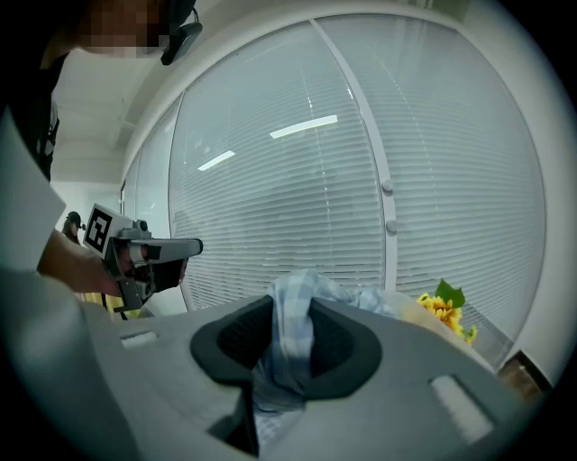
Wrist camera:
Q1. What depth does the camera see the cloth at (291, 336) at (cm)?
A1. Approx. 8.4 centimetres

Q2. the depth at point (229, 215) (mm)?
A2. Approx. 526 millimetres

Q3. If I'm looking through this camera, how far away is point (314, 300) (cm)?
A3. Approx. 9.4 centimetres

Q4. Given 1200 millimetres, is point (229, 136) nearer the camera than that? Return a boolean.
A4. True

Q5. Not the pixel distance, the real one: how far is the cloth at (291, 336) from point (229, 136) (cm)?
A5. Approx. 70.0 centimetres

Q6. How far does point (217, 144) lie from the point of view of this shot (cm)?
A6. Approx. 53.1 centimetres

